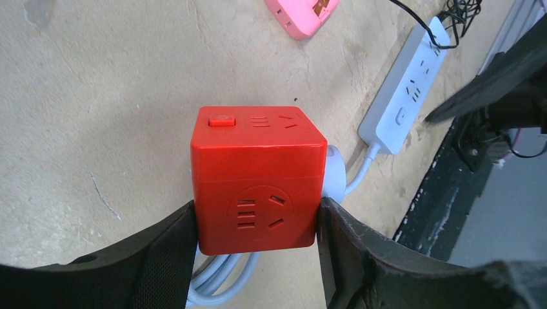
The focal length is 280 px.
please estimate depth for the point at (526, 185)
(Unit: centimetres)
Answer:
50.7
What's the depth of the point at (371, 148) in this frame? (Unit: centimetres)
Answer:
29.1
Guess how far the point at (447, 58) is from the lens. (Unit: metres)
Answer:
0.381
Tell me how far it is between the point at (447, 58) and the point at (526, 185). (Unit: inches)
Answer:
12.5
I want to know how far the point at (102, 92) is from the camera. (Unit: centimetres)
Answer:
18.0
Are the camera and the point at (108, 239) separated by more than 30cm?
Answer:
no
